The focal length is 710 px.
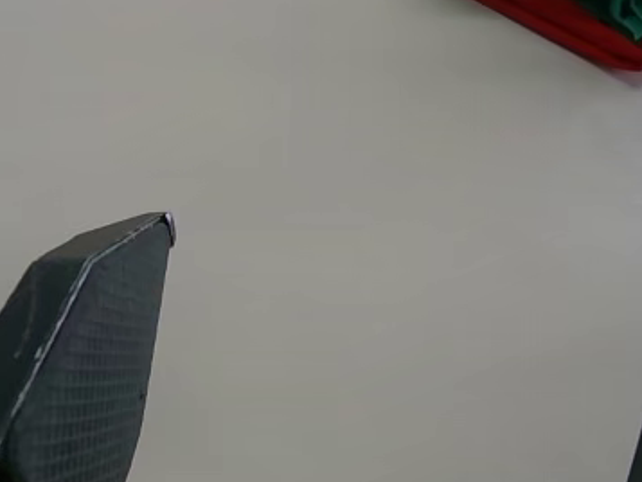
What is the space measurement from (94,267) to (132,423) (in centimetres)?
2.2

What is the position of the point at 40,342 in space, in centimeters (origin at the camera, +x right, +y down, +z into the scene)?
(-2.5, 0.9, 6.5)

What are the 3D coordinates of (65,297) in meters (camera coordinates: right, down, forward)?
(-0.025, 0.005, 0.070)

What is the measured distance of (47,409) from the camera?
0.064 meters

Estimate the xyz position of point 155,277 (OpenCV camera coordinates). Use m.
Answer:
(-0.022, 0.005, 0.097)

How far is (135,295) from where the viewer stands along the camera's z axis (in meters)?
0.088

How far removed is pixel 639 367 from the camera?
28.0 cm

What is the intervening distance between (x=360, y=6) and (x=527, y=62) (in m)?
0.099

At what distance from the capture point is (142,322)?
9.2cm

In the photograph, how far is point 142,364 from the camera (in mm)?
92

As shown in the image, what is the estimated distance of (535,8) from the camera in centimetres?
41.2

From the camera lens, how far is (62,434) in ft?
0.218

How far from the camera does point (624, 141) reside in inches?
14.55

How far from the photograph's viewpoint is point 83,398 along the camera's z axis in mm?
71
